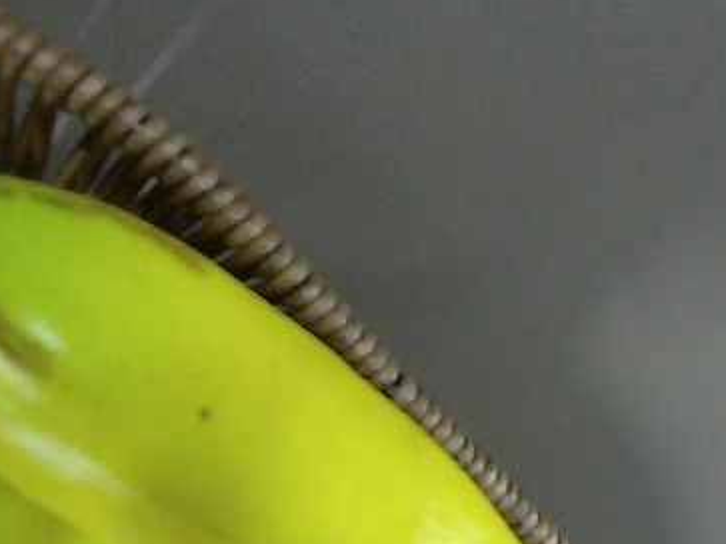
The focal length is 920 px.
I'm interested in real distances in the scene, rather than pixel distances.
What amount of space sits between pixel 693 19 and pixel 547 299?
63 mm

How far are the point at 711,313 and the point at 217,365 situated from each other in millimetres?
129

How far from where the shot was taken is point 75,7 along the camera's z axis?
0.543ft

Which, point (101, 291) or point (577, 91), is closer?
point (101, 291)

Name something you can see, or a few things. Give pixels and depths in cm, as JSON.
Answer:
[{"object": "banana", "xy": [245, 493], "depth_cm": 11.2}]

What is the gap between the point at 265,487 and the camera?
11.3cm

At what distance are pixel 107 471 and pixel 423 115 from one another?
97mm

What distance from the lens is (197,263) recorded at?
11.4cm

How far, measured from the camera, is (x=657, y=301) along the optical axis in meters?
0.196

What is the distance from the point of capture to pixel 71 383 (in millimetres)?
103

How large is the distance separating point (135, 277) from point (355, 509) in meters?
0.040

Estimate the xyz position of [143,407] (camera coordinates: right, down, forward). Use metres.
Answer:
(-0.025, 0.015, 0.106)

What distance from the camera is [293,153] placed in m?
0.178

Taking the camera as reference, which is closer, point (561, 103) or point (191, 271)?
point (191, 271)

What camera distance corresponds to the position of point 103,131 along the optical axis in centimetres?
13.4

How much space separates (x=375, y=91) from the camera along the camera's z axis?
0.576 ft

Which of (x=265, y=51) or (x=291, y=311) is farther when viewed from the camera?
(x=265, y=51)

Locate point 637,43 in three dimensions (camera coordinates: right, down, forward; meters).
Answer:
(0.054, -0.045, 0.177)
